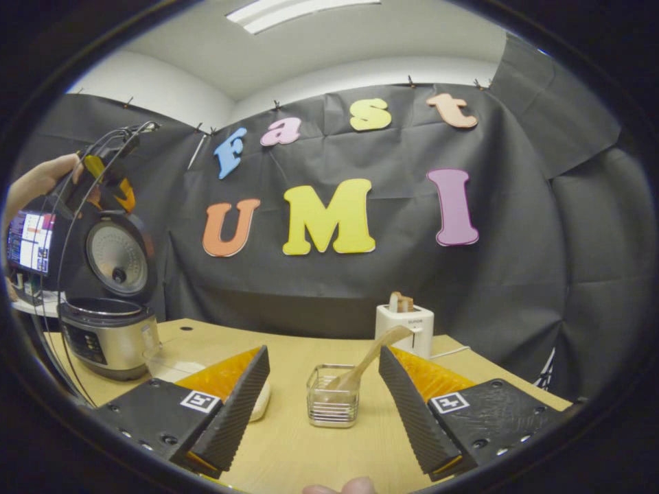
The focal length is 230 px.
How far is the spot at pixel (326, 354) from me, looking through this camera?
61.8cm

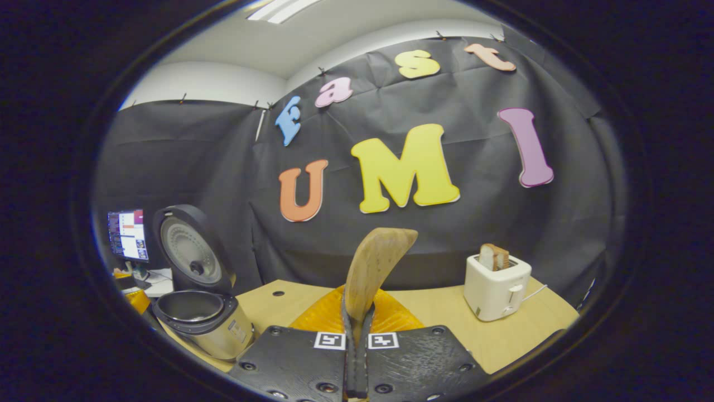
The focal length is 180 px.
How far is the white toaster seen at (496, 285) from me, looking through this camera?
28.6cm

